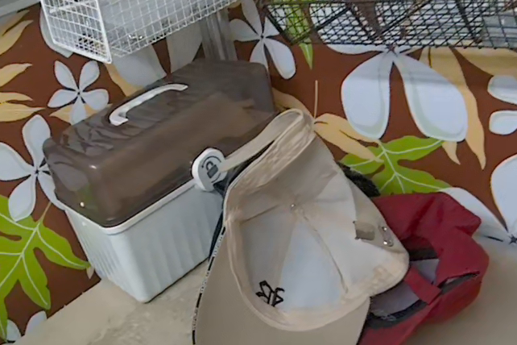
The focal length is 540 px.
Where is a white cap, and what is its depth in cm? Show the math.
Location: (308, 251)
Edge pixels: (223, 223), (366, 312)
Span in the image = √((366 - 223)² + (312 - 223)²) = 168 px
Actual span ≈ 17.5 cm
Distance from the camera = focal length · actual span / span in the image = 540 · 17.5 / 168 = 56.2 cm
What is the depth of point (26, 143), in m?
0.786
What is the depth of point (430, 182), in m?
0.751
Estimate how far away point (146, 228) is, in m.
0.720
